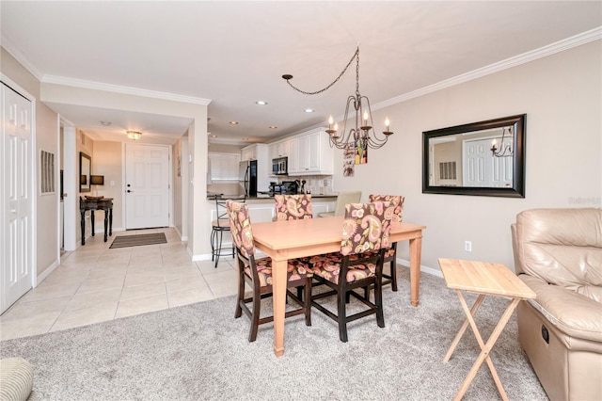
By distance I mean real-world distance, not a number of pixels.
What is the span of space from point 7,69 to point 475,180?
15.3ft

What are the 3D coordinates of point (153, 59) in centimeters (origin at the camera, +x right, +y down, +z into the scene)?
(-144, -137, 268)

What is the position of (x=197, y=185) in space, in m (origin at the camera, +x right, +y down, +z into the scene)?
(-1.53, -0.21, 4.04)

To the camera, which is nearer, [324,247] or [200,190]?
[324,247]

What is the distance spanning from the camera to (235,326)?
7.21 feet

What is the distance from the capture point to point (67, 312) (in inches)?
94.5

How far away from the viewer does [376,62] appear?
274 cm

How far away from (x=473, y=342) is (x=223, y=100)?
3932 millimetres

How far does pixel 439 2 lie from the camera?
1.85 meters

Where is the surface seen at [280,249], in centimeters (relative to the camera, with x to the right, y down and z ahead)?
(-13, 32, 177)

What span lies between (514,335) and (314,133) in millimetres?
4106

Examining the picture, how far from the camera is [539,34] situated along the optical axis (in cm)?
226

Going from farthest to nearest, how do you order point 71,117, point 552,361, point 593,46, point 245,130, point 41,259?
point 245,130 > point 71,117 > point 41,259 > point 593,46 > point 552,361

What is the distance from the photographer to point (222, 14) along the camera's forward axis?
199 cm

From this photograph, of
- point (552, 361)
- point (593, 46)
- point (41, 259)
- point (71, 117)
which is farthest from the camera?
point (71, 117)

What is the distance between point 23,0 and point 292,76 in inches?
84.9

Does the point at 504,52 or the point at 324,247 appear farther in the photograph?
the point at 504,52

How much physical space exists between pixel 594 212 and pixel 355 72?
2303mm

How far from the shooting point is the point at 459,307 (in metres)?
2.51

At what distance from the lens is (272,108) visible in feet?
14.4

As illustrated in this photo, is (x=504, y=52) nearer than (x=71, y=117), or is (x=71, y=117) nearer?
(x=504, y=52)

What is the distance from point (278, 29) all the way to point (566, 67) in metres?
2.52

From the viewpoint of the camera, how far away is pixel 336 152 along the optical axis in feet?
16.8
